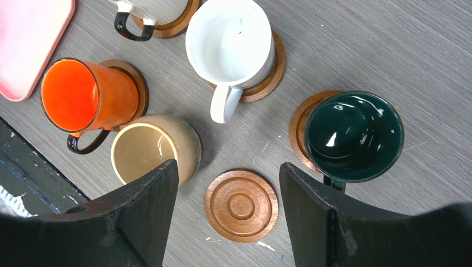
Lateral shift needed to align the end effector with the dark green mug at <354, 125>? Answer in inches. right: 6.1
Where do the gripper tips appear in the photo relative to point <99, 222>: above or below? above
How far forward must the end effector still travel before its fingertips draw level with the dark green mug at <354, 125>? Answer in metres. 0.120
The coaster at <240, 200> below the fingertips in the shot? yes
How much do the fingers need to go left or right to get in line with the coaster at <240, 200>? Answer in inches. right: 0.5
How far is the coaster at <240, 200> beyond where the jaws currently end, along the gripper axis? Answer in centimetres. 7.2
